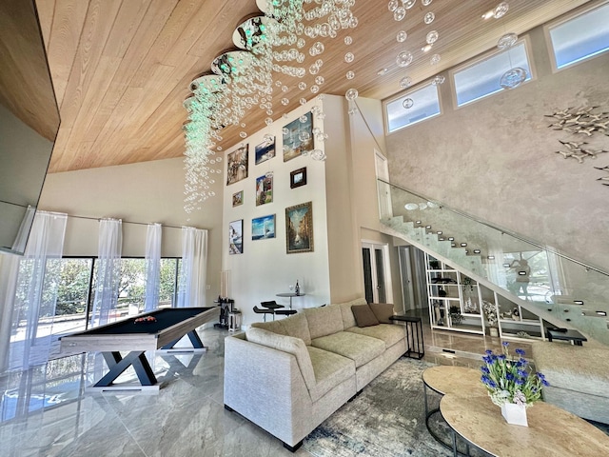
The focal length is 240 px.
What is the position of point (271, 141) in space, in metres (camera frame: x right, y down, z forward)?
(-0.88, -2.33, 6.43)

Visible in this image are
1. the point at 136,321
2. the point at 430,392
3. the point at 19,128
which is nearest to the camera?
the point at 19,128

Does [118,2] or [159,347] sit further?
[159,347]

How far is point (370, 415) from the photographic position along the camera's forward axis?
2.63 metres

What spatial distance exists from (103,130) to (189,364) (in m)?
4.25

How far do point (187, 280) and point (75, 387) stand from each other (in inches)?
130

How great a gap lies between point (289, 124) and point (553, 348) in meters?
6.18

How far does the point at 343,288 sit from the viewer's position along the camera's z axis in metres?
5.04

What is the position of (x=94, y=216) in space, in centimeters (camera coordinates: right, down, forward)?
(-477, -27, 548)

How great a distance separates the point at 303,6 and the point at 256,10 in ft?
2.36

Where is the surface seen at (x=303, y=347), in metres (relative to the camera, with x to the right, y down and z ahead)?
(-0.01, 1.21, 2.43)

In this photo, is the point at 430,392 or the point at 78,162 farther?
the point at 78,162

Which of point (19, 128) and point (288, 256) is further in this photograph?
point (288, 256)

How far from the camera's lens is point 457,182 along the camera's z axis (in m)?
6.61

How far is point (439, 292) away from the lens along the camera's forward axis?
640cm

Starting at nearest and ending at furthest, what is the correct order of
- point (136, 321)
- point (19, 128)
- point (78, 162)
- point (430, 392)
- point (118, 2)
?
point (19, 128), point (118, 2), point (430, 392), point (136, 321), point (78, 162)

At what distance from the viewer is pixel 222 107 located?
430 cm

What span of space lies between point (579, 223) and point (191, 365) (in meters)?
8.17

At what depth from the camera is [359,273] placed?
17.8 feet

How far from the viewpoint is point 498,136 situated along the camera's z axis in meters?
6.07

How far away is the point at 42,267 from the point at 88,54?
14.1 feet

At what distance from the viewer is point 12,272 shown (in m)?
4.16

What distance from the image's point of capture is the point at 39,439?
234cm
